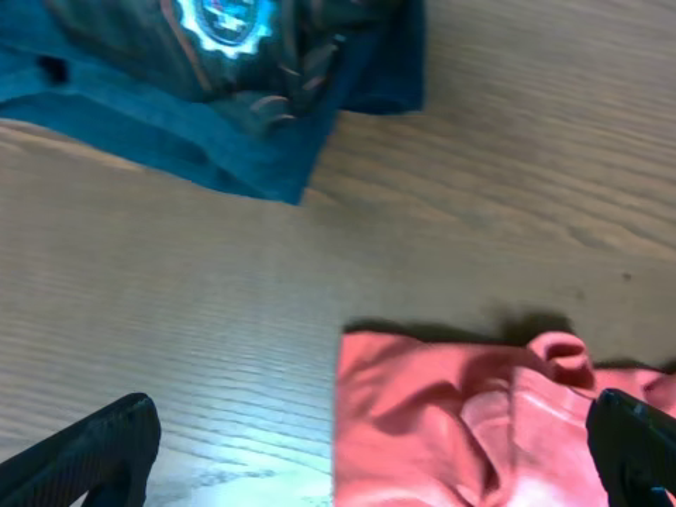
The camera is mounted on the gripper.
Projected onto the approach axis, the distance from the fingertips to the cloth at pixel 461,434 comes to 11.6 cm.
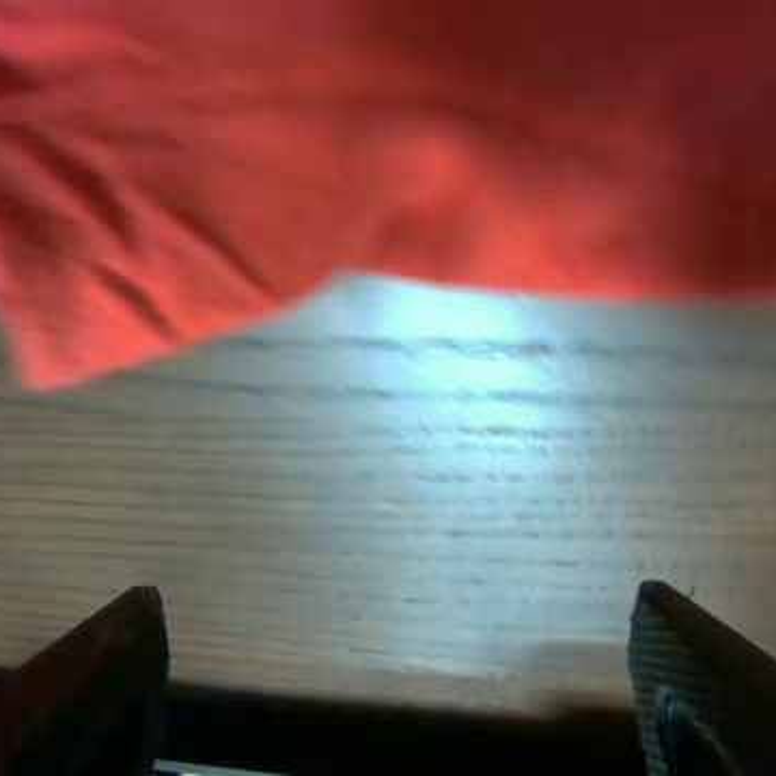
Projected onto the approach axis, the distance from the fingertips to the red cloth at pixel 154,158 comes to 3.7 cm.
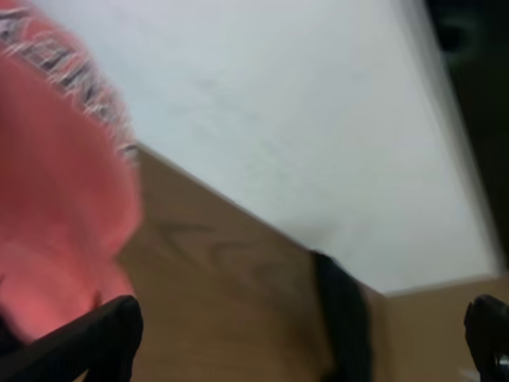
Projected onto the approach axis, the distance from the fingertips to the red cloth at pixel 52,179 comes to 11.2 cm.
